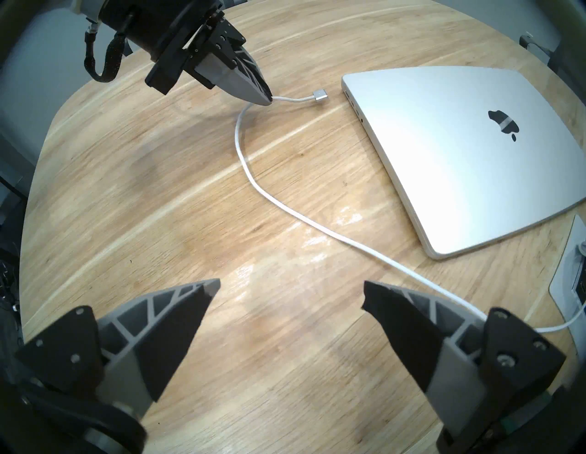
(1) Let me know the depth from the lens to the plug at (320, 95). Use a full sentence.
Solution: In camera coordinates, the plug at (320, 95) has a depth of 0.235 meters.
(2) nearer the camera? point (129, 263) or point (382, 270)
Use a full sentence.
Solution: Checking point (129, 263) against point (382, 270), the one with less depth is point (382, 270).
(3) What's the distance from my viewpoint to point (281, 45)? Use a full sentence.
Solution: In camera coordinates, point (281, 45) has a depth of 0.322 meters.
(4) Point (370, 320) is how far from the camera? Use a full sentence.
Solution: In camera coordinates, point (370, 320) has a depth of 0.146 meters.
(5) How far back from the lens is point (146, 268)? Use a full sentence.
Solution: The distance from the camera to point (146, 268) comes out to 0.180 meters.
